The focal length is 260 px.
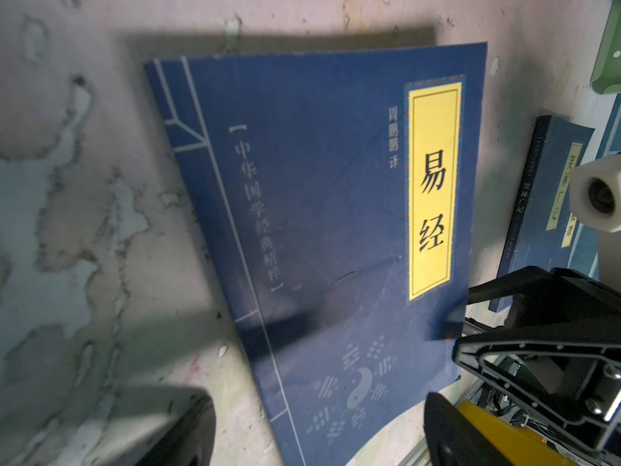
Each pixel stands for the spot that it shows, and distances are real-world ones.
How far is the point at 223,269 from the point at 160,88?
1.68 inches

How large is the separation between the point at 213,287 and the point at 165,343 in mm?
20

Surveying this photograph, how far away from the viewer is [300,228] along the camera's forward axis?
3.40 inches

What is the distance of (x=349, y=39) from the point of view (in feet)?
0.325

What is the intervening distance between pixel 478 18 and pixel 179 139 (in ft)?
0.550

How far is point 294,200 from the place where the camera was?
8.3cm

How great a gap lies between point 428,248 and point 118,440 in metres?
0.133

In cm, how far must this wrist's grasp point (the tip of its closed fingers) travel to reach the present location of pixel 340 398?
3.2

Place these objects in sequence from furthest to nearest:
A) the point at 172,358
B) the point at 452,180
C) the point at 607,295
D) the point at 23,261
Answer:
the point at 607,295, the point at 452,180, the point at 172,358, the point at 23,261

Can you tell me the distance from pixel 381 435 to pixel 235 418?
0.459 ft

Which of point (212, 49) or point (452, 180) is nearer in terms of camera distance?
point (212, 49)

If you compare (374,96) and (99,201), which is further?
(374,96)

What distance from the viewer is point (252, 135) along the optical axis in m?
0.072

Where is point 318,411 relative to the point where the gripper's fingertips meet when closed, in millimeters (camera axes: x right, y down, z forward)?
(1, 16, 21)

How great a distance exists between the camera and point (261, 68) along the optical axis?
0.070 m

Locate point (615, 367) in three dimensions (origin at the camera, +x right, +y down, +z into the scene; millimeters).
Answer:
(150, 61, 118)

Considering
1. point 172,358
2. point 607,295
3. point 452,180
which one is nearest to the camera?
point 172,358

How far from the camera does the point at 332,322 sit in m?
0.103

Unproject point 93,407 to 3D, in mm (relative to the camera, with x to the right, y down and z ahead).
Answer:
(-60, 45, 71)

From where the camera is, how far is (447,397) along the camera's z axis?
0.266 meters

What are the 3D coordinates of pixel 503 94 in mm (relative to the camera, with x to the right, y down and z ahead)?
(134, -89, 184)

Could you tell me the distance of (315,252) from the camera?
92mm

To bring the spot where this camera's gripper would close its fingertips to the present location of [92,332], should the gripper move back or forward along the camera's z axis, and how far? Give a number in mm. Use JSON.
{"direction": "back", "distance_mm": 22}

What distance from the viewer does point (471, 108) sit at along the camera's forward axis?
0.366 ft

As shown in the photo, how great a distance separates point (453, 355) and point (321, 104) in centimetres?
15.2

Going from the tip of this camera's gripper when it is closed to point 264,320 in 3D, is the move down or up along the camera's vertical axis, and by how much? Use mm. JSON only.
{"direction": "up", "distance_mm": 30}

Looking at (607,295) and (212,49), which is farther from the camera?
(607,295)
